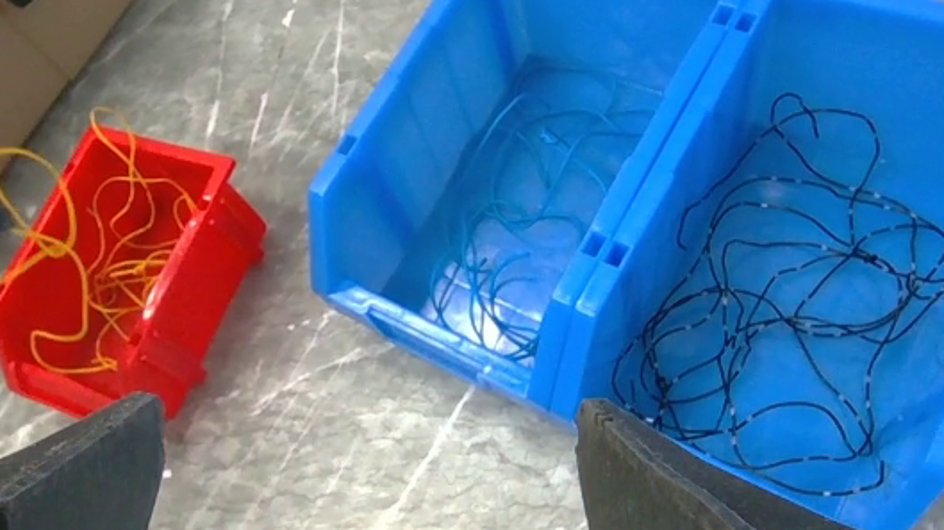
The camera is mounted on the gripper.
### In the direction the fingers point, how far is the blue bin @ (398,159) ahead of the jaws? A rough figure will do. Tell me briefly.
Around 27 centimetres to go.

